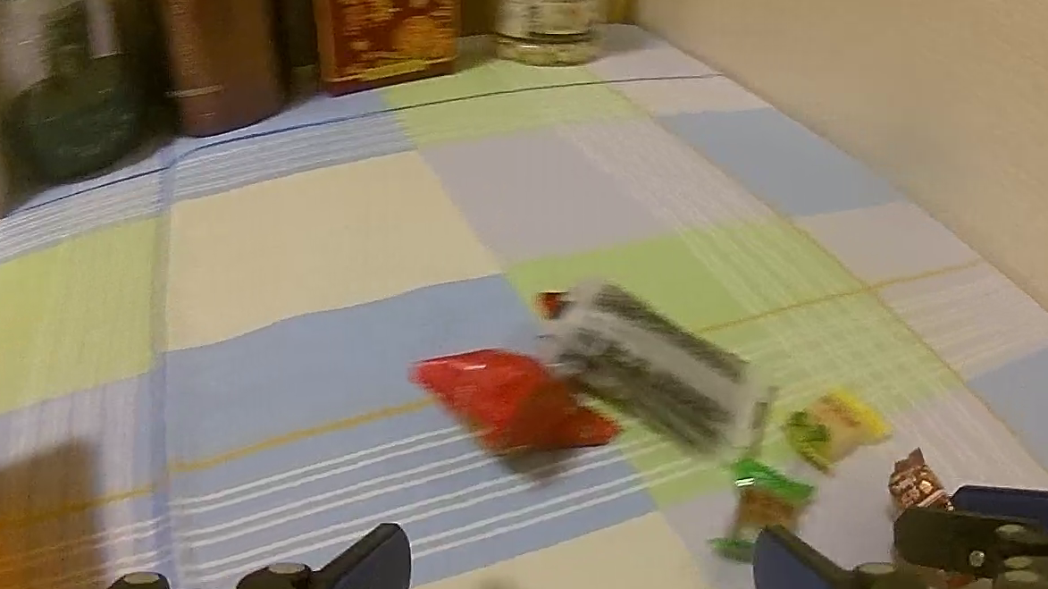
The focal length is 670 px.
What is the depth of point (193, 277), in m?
0.302
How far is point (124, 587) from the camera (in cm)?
8.0
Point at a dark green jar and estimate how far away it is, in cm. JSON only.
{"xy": [71, 76], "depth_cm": 32.4}
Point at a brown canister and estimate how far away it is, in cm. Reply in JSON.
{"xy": [211, 0], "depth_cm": 35.6}
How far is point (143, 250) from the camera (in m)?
0.318
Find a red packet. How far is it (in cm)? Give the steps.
Location: (513, 399)
Opposite edges: (479, 443), (544, 365)
Apparent span = sqrt((544 - 479)^2 + (443 - 365)^2) = 102 px
Real span: about 3.3 cm
Depth = focal length * real span / apparent span = 670 * 3.3 / 102 = 21.7 cm
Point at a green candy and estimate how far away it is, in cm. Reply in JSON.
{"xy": [763, 502], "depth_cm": 22.1}
